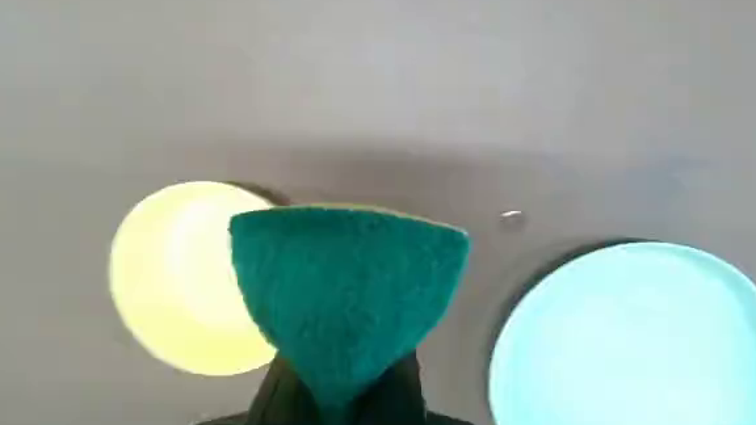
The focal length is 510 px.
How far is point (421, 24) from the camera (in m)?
0.305
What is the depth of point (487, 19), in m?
0.302
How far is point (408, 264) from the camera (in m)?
0.122
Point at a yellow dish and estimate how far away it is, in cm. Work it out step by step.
Pixel: (185, 277)
Edge pixels: (190, 182), (190, 373)
Size in pixels = 373 − 182 = 191 px
Physical size ≈ 11.6 cm
Depth = focal length × physical size / size in pixels = 510 × 11.6 / 191 = 31.0 cm
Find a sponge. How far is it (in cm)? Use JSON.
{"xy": [348, 289], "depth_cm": 12.0}
